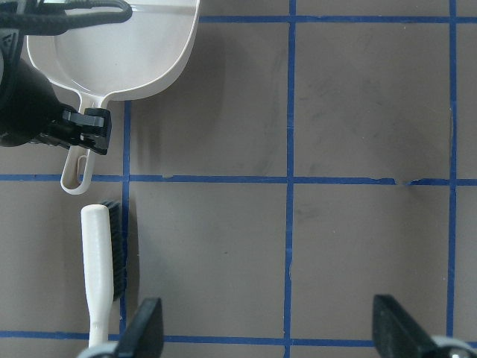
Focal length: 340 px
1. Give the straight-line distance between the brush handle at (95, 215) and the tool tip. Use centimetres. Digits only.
36.3
